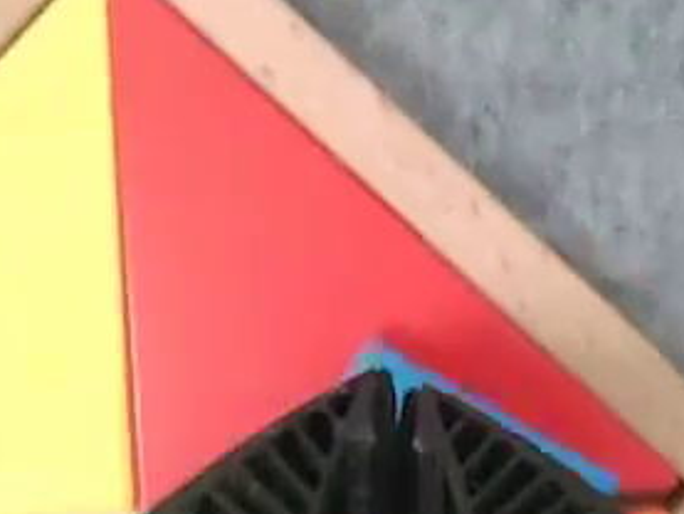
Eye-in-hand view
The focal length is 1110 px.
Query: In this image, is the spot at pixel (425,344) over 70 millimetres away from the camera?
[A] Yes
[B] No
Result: A
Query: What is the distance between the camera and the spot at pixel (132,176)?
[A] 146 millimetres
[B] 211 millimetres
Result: A
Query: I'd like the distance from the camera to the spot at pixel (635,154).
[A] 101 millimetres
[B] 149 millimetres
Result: B
